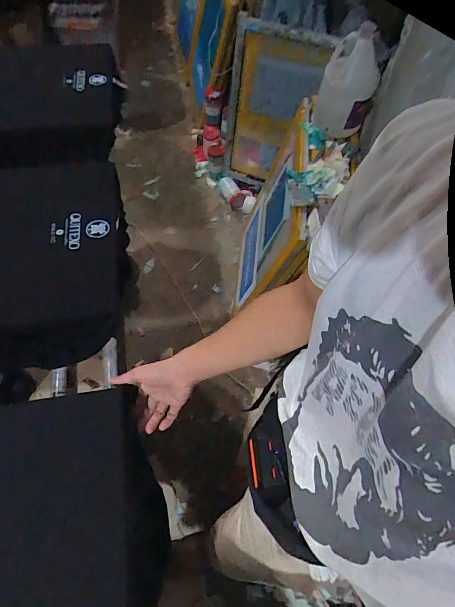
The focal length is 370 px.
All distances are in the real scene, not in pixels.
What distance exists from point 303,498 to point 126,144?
7.596 ft

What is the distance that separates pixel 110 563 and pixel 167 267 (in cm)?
122.5

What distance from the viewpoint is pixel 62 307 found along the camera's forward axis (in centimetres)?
110.7

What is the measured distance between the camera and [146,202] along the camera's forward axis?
2101 mm

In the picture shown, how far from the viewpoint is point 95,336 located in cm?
120.2

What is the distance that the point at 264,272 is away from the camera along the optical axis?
4.248 ft

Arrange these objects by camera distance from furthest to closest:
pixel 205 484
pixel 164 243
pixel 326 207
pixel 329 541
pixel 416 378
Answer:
pixel 164 243, pixel 205 484, pixel 326 207, pixel 329 541, pixel 416 378

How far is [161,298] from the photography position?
171.9 cm

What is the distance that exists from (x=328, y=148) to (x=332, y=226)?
0.96 metres

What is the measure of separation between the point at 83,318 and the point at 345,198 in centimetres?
99.7

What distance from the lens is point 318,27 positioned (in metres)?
1.95

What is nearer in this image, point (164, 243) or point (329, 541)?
point (329, 541)

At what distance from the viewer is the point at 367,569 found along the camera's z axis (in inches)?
12.37

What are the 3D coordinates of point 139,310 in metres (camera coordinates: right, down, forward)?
(-0.395, 0.031, 1.652)

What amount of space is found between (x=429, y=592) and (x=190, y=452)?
1.22 m

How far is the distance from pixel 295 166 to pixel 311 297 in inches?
38.24

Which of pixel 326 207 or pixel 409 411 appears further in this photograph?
pixel 326 207

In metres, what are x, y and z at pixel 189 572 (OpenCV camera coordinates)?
(-0.124, 0.872, 1.195)

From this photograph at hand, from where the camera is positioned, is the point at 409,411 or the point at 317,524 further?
the point at 317,524

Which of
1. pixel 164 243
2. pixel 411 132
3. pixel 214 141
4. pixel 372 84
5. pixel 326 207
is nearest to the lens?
pixel 411 132

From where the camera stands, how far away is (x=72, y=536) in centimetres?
114.7

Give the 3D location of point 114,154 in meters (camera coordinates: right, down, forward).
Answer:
(-0.683, -0.901, 2.229)

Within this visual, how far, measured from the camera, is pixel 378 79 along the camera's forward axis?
105.5 cm
